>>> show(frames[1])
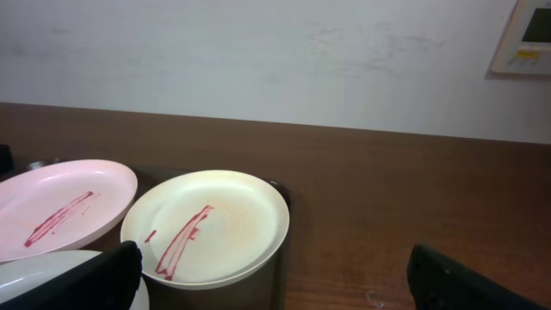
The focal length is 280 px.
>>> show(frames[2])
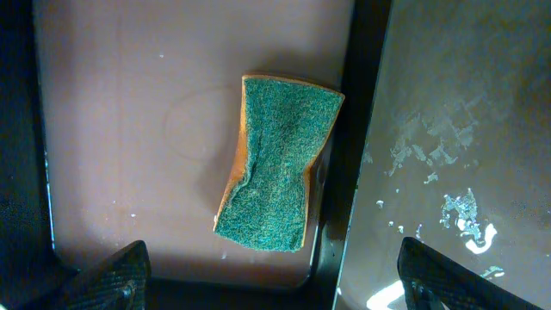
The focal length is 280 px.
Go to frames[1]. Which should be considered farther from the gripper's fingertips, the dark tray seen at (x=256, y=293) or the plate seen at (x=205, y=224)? plate
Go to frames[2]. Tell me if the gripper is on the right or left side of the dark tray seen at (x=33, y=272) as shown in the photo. right
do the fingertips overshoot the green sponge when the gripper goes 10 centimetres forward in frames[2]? yes
